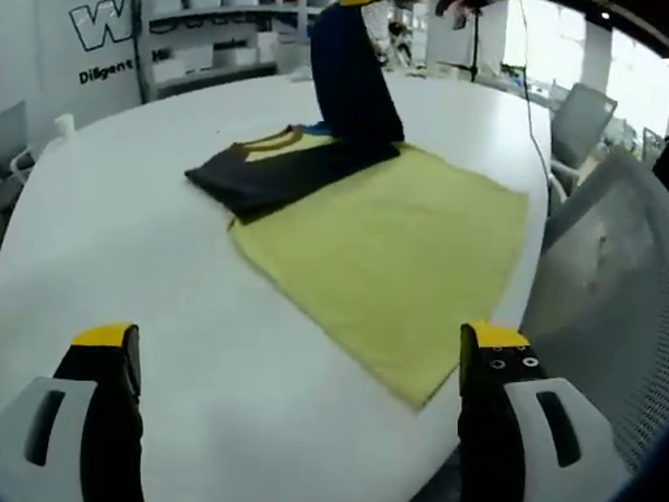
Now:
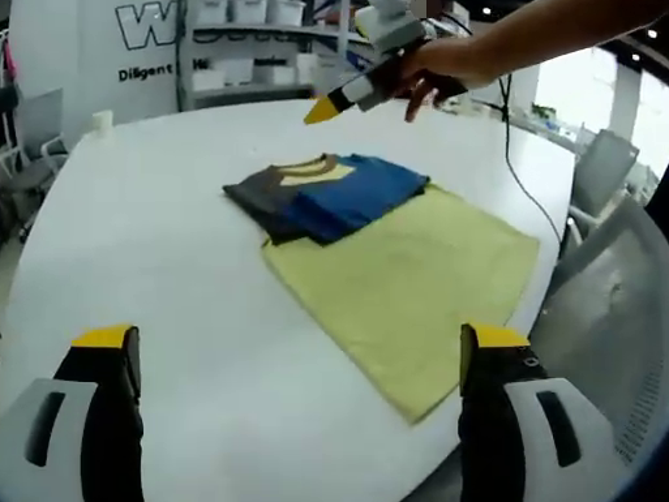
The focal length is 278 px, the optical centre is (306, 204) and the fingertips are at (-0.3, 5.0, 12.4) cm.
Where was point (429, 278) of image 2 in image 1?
[412, 244]
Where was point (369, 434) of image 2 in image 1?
[367, 428]
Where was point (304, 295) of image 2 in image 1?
[276, 275]
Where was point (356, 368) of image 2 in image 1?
[342, 351]
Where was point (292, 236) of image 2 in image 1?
[260, 213]
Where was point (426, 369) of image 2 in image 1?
[420, 350]
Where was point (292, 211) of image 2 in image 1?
[259, 187]
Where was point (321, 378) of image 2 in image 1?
[305, 368]
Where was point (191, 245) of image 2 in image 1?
[156, 238]
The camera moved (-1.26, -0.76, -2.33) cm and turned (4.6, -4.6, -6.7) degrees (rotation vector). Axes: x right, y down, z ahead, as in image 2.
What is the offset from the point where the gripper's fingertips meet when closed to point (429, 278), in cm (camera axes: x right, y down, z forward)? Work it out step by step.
In image 1: (412, 244)
Lens distortion: too large to triangulate
Depth: about 27.7 cm
Right of the camera: about 13.5 cm
Down from the camera: about 8.2 cm
Offset = (right, down, depth) - fingertips = (13.5, 8.2, 27.7) - (-0.3, 5.0, 12.4) = (13.8, 3.2, 15.3) cm
Would the fingertips close on that exact spot? no
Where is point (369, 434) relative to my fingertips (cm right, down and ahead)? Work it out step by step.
In image 1: (367, 428)
Lens distortion: too large to triangulate
Depth: about 13.7 cm
Right of the camera: about 4.3 cm
Down from the camera: about 15.8 cm
Offset = (right, down, depth) - fingertips = (4.3, 15.8, 13.7) - (-0.3, 5.0, 12.4) = (4.6, 10.8, 1.3) cm
Would the fingertips close on that exact spot? no
